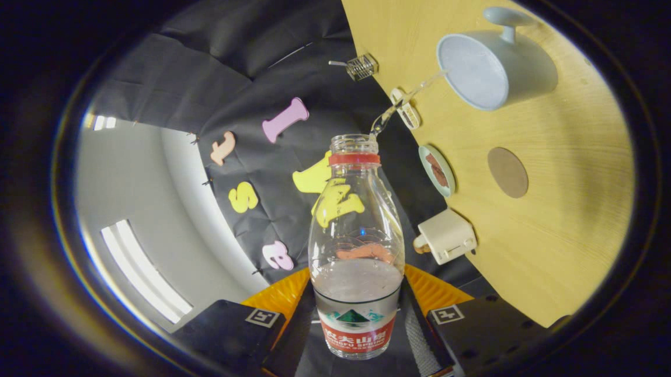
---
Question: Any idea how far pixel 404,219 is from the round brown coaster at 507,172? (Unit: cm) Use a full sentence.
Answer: A string stretched from pixel 404,219 to the round brown coaster at 507,172 would measure 66.0 centimeters.

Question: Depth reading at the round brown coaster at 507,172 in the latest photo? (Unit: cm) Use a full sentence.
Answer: Measured from the camera, the round brown coaster at 507,172 in the latest photo is 19.9 centimeters away.

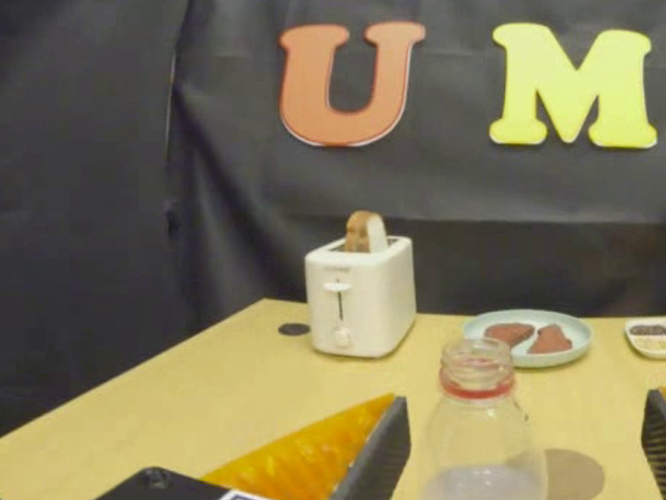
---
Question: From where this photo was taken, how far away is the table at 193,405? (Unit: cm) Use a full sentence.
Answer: The z-distance from the camera to the table at 193,405 is 53.9 centimeters.

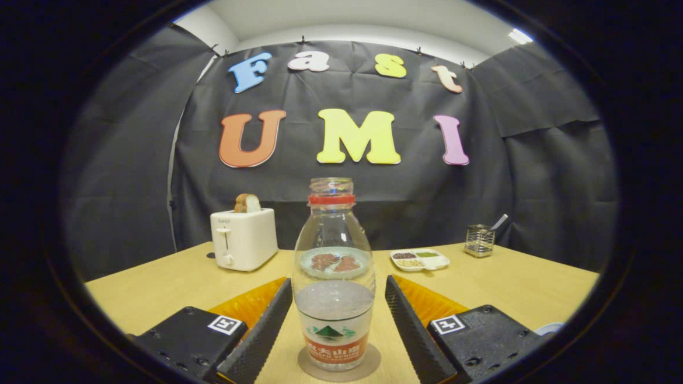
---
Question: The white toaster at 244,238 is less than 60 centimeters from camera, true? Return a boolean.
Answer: True

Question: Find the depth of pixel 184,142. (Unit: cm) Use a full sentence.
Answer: In this image, the depth of pixel 184,142 is roughly 67.7 centimeters.

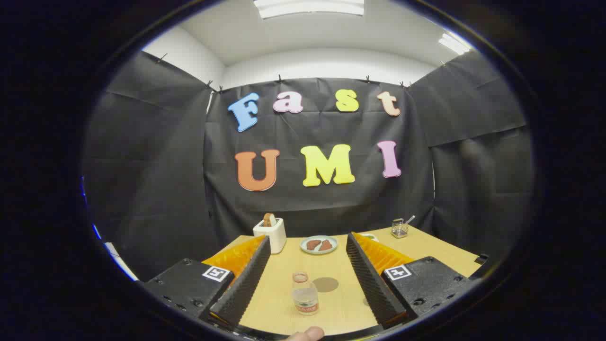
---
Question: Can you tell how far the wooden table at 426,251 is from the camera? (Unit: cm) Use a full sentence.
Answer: Along the camera's viewing axis, the wooden table at 426,251 is 48.1 centimeters out.

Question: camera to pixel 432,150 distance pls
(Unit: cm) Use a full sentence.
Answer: Seen from the camera, pixel 432,150 lies at a depth of 98.6 centimeters.

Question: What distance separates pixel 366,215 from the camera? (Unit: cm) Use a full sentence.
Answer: The camera sees pixel 366,215 at a depth of 99.4 centimeters.

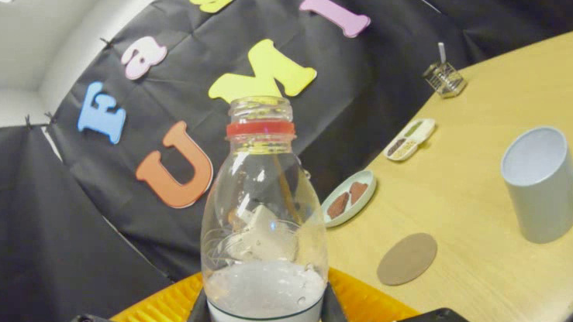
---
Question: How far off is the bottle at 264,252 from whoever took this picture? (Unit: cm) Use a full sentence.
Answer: Measured from the camera, the bottle at 264,252 is 9.1 centimeters away.

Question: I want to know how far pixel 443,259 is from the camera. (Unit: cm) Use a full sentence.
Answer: Measured from the camera, pixel 443,259 is 25.1 centimeters away.

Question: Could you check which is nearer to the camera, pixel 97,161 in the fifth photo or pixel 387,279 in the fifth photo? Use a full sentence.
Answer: Between pixel 387,279 in the fifth photo and pixel 97,161 in the fifth photo, the nearer to the camera turns out to be pixel 387,279 in the fifth photo.

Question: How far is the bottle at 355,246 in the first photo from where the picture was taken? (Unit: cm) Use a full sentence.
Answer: Measured from the camera, the bottle at 355,246 in the first photo is 9.3 centimeters away.

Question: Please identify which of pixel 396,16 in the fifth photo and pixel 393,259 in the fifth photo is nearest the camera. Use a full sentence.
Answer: Looking at pixel 396,16 in the fifth photo and pixel 393,259 in the fifth photo, what sits nearer the lens is pixel 393,259 in the fifth photo.

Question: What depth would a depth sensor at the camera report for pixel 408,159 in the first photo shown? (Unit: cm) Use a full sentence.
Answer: The camera sees pixel 408,159 in the first photo shown at a depth of 77.1 centimeters.

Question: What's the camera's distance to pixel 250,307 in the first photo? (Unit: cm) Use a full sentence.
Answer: The camera sees pixel 250,307 in the first photo at a depth of 6.9 centimeters.

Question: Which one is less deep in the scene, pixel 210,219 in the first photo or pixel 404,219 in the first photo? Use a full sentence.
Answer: Looking at pixel 210,219 in the first photo and pixel 404,219 in the first photo, the camera sits closer to pixel 404,219 in the first photo.

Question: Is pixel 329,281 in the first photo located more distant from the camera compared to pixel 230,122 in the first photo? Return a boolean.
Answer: False

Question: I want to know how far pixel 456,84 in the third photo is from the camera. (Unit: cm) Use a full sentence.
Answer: Along the camera's viewing axis, pixel 456,84 in the third photo is 86.4 centimeters out.

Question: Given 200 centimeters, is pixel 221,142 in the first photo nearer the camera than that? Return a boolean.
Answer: True

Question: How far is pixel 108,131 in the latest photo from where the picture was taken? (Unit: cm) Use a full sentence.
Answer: Measured from the camera, pixel 108,131 in the latest photo is 97.2 centimeters away.

